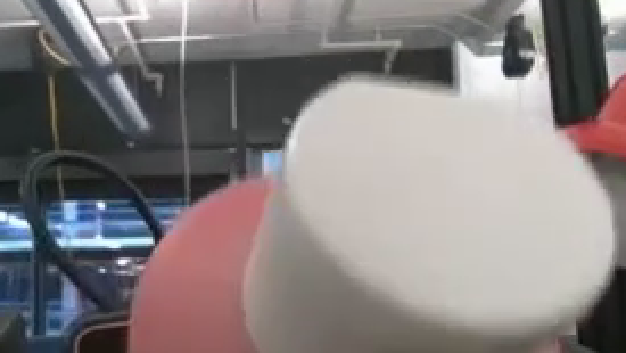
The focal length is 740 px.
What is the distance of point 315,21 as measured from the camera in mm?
4543

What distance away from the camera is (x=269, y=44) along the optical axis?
4.73 metres

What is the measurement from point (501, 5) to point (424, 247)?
15.053 ft

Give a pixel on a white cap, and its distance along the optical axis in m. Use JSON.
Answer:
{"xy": [431, 278], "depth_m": 0.054}

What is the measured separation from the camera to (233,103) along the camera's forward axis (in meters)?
4.75

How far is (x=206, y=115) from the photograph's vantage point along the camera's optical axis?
4705mm

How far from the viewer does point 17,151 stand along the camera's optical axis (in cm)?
448.6

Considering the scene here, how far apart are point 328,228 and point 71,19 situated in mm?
2845

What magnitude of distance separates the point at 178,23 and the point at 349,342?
4477mm

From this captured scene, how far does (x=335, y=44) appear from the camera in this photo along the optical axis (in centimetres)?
480.6

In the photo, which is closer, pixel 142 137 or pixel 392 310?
pixel 392 310

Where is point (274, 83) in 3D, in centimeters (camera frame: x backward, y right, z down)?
(-483.4, -26.6, -60.3)

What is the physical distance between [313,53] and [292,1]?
24.34 inches

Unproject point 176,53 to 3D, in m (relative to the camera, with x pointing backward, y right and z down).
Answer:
(-4.652, -0.876, -0.782)

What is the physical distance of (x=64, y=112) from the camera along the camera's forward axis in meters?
4.61

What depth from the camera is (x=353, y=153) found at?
0.198ft

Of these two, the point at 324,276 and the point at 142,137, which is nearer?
the point at 324,276
